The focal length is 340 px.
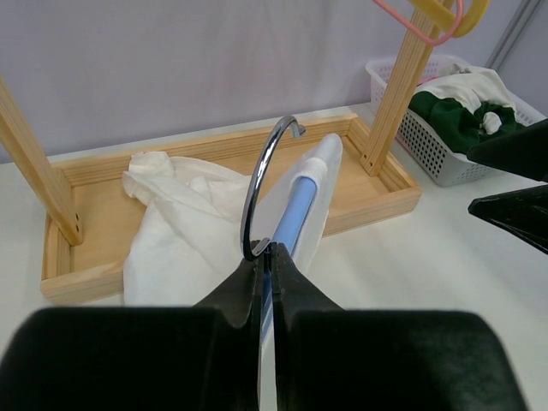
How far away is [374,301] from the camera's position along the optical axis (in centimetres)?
47.2

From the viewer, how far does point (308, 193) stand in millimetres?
191

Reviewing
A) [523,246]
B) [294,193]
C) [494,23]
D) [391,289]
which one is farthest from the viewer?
[494,23]

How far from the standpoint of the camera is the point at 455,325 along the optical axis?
0.033 m

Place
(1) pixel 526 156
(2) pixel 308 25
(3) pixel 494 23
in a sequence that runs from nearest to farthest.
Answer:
1. (1) pixel 526 156
2. (2) pixel 308 25
3. (3) pixel 494 23

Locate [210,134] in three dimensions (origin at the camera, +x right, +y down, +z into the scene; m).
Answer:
(-0.135, -0.153, 0.693)

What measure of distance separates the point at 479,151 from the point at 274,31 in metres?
0.452

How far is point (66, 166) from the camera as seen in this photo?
21.02 inches

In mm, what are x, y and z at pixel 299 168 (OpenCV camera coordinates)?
(15, -26, 212)

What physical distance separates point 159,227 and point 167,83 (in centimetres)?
30.3

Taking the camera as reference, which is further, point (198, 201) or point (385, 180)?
point (385, 180)

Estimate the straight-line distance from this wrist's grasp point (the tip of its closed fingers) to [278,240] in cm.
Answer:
1.5

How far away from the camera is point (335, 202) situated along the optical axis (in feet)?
1.925

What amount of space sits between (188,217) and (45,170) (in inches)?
7.16

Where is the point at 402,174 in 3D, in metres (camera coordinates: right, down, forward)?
(0.221, -0.060, 0.578)

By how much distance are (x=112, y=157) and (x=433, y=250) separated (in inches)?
21.70

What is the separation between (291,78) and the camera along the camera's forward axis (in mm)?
697

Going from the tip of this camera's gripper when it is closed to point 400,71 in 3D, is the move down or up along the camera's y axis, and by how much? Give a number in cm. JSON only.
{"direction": "up", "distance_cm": 22.6}

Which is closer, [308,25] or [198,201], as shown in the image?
[198,201]

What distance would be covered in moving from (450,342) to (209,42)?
0.639 m

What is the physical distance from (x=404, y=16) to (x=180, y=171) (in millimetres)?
558

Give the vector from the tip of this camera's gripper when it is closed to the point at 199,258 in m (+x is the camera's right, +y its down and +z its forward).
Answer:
(-0.099, 0.046, 0.291)

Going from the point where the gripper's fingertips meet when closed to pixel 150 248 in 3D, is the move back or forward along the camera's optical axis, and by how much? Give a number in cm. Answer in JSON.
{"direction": "forward", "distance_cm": 26.2}

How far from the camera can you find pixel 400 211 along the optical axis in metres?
0.574

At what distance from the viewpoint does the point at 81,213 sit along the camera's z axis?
0.525 meters

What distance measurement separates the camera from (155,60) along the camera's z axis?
0.566 m
